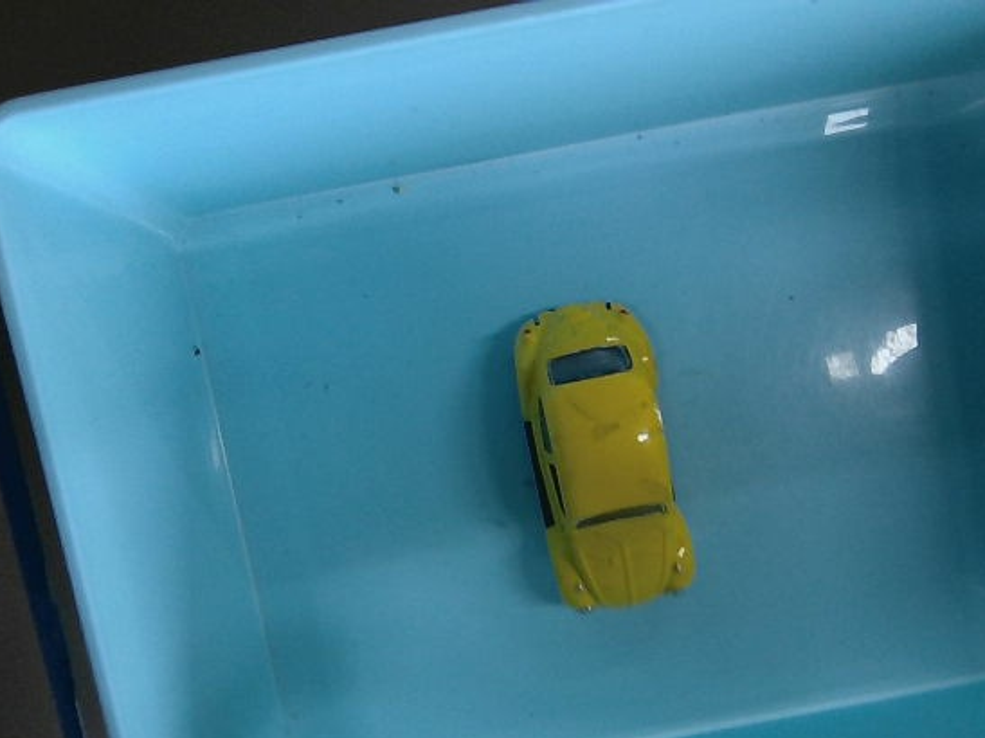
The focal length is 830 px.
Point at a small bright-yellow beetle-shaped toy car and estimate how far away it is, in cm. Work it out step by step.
Position in the image: (620, 544)
Edges: (571, 306), (632, 603)
Size in pixels = sqrt((632 - 571)**2 + (603 - 306)**2) = 303 px
Real size ~ 10.3 cm
Distance = focal length * real size / size in pixels = 830 * 10.3 / 303 = 28.2 cm
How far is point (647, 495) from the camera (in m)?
0.275
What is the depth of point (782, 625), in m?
0.308
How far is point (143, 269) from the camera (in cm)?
26.7
